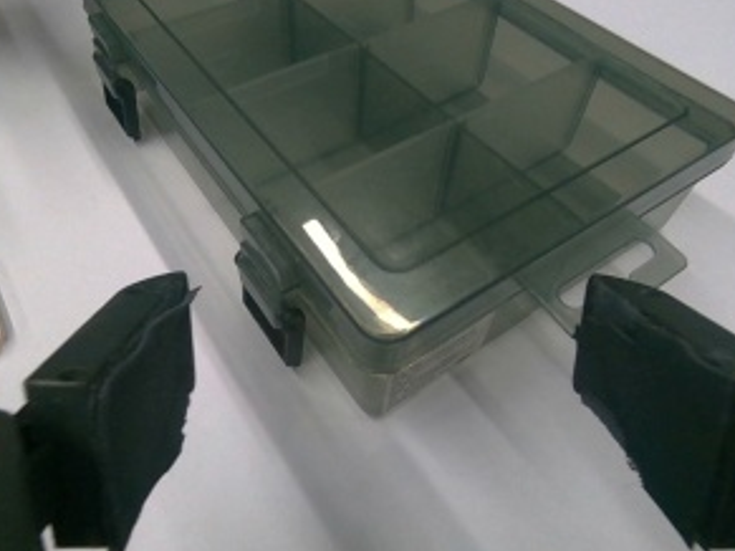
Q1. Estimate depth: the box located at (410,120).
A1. 7.0in

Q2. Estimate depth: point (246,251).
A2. 5.5in

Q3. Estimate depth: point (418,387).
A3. 5.9in

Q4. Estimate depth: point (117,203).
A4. 7.5in

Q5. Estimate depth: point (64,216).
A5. 7.3in

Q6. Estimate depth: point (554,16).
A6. 7.6in

